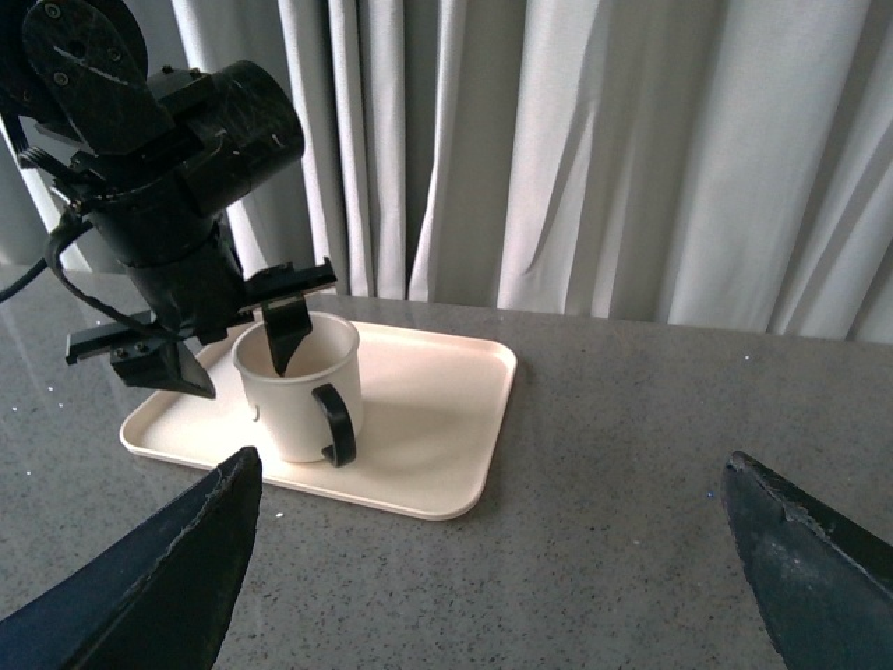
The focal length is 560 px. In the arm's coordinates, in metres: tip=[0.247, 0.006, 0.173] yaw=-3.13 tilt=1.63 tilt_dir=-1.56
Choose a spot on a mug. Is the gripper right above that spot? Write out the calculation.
Mug: at (309, 408)
Spot straight below the gripper: below the image
Error right in the image ≈ -0.110 m
Error up in the image ≈ 0.248 m
Image right, in the arm's axes = (cos(yaw), sin(yaw)) = (cos(-3.13), sin(-3.13)) = (-1.000, -0.012)
Image up, in the arm's axes = (-sin(yaw), cos(yaw)) = (0.012, -1.000)
Move = error right × image right + error up × image up = -0.110 × (-1.000, -0.012) + 0.248 × (0.012, -1.000) = (0.113, -0.247) m
Target = tip + move = (0.247, 0.006) + (0.113, -0.247) = (0.360, -0.241) m
Length of the move = √(0.113² + (-0.247)²) = 0.272 m
Lined up (within 0.02 m)? 0.272 ≥ 0.02, so no
